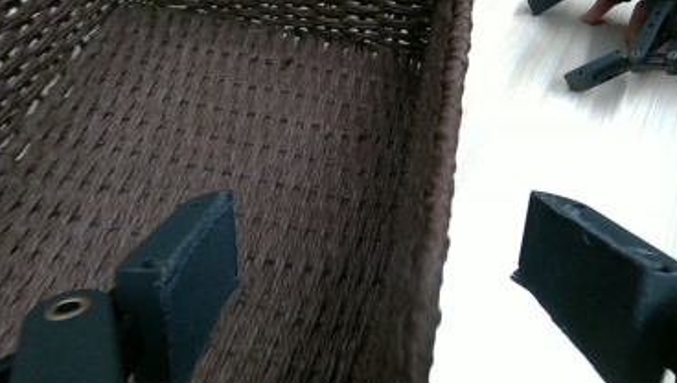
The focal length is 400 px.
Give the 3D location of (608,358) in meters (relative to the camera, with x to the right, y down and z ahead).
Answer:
(0.050, 0.031, 0.073)

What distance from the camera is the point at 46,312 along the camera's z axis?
0.063 m

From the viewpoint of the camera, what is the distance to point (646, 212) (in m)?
0.280

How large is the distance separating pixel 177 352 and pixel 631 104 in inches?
15.41

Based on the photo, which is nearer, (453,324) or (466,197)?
(453,324)

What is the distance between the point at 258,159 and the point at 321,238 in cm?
7.1

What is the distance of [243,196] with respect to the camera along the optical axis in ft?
0.837

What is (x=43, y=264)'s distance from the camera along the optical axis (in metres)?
0.229

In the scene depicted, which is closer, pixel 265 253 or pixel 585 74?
pixel 265 253

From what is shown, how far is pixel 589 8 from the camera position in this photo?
1.270 ft

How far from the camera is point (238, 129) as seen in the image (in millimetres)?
280

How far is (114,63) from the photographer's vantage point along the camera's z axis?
11.88 inches

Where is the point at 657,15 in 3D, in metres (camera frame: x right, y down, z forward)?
(0.240, -0.132, 0.294)

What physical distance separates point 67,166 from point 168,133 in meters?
0.065

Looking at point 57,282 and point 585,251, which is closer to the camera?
point 585,251

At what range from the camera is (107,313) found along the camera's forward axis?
0.062 m

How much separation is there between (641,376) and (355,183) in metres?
0.200

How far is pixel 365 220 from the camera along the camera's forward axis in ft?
0.819

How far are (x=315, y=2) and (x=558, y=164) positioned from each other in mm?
218

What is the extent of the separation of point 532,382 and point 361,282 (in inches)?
4.34

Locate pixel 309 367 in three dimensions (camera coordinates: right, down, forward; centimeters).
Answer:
(-1.5, 9.1, 20.8)

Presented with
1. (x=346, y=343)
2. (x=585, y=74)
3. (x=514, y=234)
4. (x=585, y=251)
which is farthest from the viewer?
(x=585, y=74)

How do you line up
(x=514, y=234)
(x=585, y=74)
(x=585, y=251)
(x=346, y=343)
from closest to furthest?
1. (x=585, y=251)
2. (x=346, y=343)
3. (x=514, y=234)
4. (x=585, y=74)
